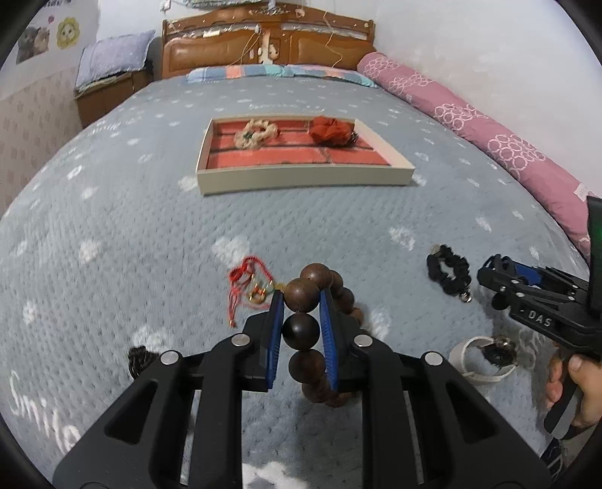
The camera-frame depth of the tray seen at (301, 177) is 30.2 cm.
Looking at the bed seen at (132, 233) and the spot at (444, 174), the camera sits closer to the bed seen at (132, 233).
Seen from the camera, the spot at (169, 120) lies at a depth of 51.6 cm.
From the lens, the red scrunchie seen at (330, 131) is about 39.1 cm away.
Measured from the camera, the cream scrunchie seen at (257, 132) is 38.4 cm away.
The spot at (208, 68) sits 111.1 cm from the camera.
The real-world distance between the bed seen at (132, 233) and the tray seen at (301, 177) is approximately 22.9 cm.
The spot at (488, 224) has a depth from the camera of 31.3 cm.
